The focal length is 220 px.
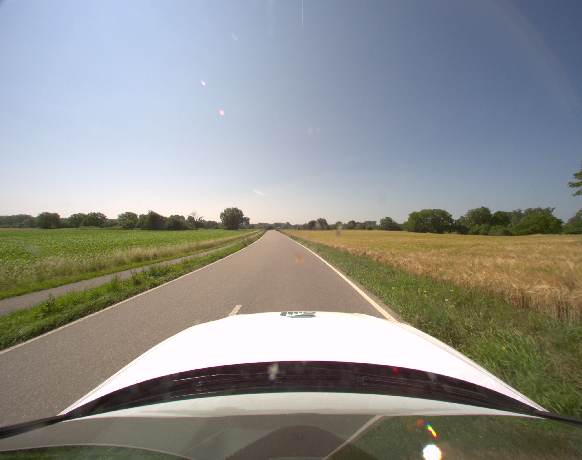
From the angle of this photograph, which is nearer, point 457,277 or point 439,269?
point 457,277

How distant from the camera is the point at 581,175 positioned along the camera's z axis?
21.0m

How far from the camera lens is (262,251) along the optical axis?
17225 mm

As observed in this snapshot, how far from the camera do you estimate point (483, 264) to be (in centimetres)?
655

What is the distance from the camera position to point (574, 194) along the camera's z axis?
72.6 ft

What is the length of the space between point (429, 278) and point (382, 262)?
2.79 m

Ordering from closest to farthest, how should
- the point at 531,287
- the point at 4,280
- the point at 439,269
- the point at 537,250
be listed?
the point at 531,287, the point at 439,269, the point at 4,280, the point at 537,250

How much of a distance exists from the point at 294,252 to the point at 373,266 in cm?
804

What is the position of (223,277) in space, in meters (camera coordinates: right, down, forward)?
(-2.47, 1.67, 7.52)

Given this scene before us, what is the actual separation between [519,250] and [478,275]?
10909 mm

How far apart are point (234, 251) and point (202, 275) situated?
8.42 m

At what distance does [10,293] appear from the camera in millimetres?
6293

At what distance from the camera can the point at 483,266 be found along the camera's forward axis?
20.7 feet

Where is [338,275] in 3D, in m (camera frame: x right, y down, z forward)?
(1.50, 1.56, 7.43)

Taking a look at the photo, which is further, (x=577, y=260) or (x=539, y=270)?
(x=577, y=260)

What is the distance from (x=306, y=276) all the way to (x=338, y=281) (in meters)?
1.28

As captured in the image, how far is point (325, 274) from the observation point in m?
7.60

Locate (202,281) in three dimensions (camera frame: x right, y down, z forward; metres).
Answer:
(-3.03, 1.70, 7.10)

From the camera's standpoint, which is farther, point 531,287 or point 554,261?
point 554,261

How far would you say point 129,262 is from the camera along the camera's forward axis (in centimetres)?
1216

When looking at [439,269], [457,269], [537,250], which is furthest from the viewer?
[537,250]

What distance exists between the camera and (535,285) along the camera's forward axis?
3.97 meters

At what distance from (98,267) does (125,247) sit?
21.7 metres
